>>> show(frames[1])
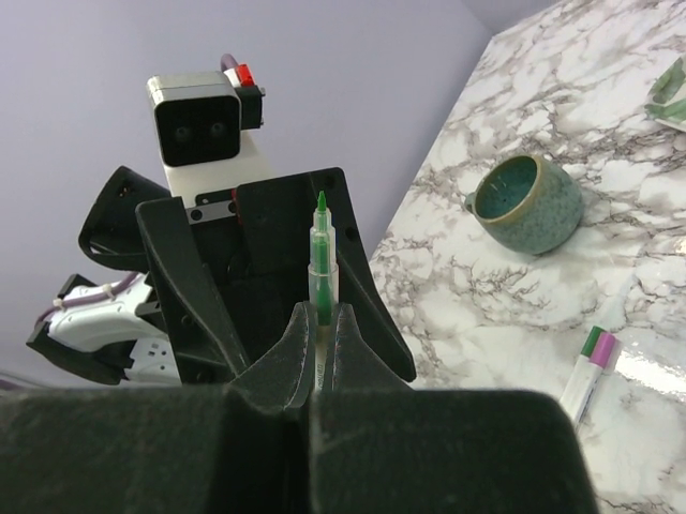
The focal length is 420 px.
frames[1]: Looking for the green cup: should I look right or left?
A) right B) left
A
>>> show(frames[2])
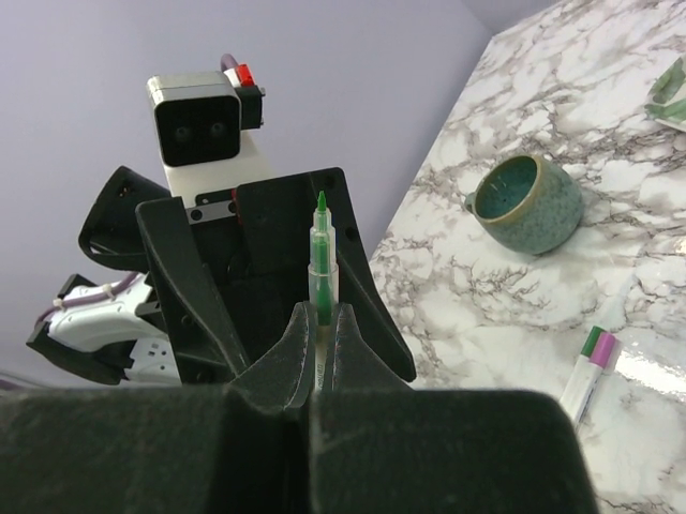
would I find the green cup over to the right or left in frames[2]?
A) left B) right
B
